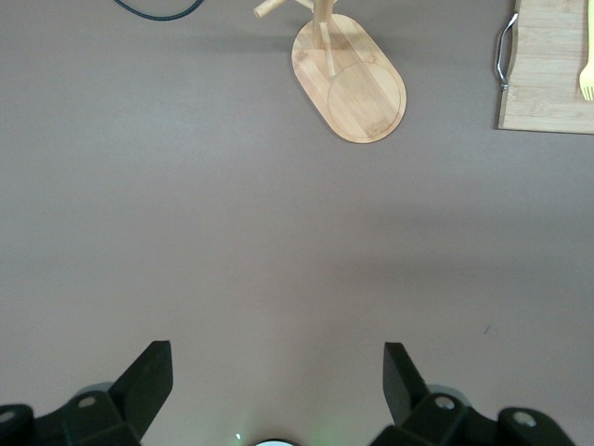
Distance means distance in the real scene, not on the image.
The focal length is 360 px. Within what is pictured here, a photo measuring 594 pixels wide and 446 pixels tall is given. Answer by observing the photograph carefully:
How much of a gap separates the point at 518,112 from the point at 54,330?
35.82 inches

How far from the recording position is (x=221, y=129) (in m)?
0.608

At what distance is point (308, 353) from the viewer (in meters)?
0.675

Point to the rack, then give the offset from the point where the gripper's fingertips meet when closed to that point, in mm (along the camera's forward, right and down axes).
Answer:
(361,88), offset (420, 110, -287)

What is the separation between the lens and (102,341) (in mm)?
678

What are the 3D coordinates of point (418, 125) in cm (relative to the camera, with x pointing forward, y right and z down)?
(60.2, 19.8, -16.9)

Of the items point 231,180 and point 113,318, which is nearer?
point 231,180

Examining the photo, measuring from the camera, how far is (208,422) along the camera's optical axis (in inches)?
27.75

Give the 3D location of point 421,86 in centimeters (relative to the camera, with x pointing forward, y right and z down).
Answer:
(59.1, 20.1, -23.1)

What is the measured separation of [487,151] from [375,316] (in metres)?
0.347

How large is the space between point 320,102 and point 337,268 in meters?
0.285

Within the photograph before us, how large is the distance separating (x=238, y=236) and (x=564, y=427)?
0.726 metres

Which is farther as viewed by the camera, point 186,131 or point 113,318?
point 113,318

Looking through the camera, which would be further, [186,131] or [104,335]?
[104,335]

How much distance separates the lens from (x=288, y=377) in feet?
2.247

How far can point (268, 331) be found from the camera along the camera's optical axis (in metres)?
0.669

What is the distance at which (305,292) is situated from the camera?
2.148ft

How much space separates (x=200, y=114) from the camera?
60.4cm
